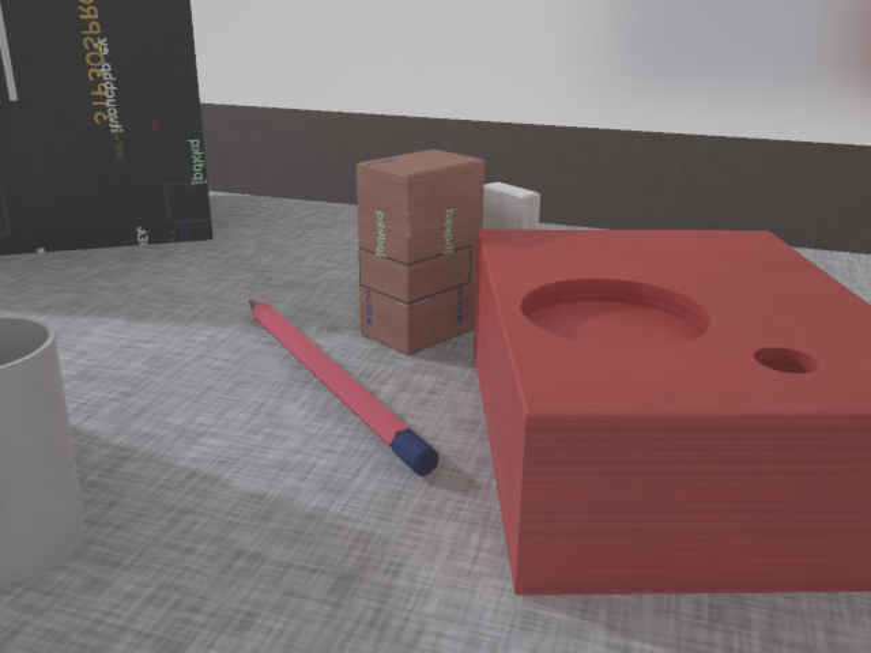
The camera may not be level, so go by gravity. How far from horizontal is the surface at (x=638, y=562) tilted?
90°
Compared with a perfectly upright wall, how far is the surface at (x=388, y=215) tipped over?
0°
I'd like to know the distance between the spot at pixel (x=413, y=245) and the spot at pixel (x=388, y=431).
7 cm
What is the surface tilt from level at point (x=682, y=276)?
0°
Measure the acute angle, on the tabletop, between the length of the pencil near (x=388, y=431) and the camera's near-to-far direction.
32°
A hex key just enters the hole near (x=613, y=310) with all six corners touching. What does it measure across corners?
5 cm
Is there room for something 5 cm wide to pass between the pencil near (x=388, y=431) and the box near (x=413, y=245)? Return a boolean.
false
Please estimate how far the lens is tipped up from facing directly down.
67°
